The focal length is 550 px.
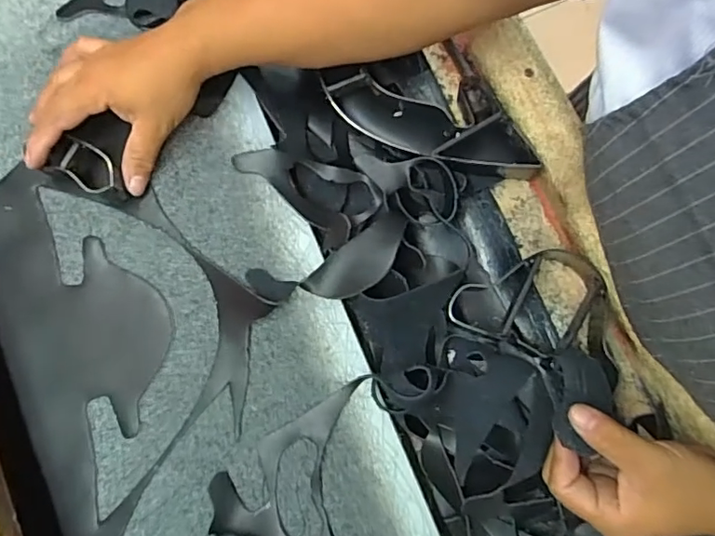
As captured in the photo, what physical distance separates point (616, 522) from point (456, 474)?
0.366ft

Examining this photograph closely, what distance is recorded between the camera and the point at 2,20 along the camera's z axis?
475mm

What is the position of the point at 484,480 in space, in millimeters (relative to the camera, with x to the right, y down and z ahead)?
(96, 160, 413)

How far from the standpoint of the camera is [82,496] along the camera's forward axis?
0.412m

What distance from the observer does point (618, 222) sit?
286mm

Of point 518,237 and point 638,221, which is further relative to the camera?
point 518,237

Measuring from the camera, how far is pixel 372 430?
409 millimetres

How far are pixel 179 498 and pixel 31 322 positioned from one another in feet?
0.589

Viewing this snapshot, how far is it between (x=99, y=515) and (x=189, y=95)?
12.60 inches

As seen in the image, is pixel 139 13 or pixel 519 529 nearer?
pixel 519 529

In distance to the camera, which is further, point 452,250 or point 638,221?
point 452,250

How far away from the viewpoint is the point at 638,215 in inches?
10.67

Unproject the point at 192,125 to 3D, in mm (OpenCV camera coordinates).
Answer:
(-136, -118, 452)

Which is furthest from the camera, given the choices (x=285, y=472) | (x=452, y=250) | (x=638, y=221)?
(x=452, y=250)

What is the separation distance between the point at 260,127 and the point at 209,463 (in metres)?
0.266

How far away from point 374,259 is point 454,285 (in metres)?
0.065

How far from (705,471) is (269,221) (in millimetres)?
339

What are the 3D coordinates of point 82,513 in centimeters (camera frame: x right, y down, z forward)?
(-20.5, 18.3, 41.0)

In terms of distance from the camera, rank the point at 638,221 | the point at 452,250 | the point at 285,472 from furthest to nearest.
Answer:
1. the point at 452,250
2. the point at 285,472
3. the point at 638,221

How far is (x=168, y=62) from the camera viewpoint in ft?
1.299

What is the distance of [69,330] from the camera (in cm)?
42.7

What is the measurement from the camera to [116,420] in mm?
417

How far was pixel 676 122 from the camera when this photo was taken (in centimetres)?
23.7
